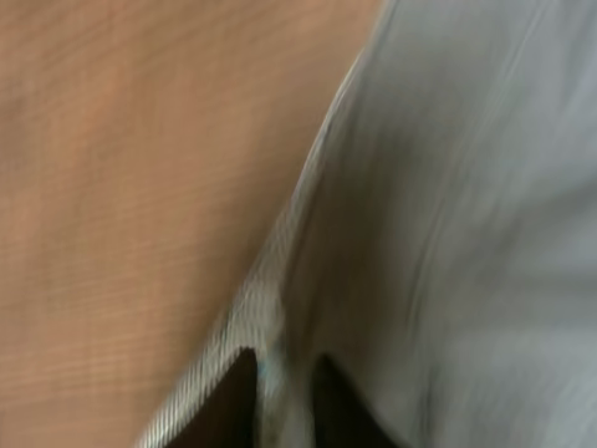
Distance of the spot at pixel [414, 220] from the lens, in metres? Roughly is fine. 0.12 m
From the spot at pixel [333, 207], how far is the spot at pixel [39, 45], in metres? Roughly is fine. 0.13 m
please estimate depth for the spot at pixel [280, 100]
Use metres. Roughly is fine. 0.13 m
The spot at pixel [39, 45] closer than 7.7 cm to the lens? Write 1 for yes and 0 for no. 0
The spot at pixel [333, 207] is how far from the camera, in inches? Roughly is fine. 5 in
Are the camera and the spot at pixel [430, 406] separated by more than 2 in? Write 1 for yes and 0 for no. 1
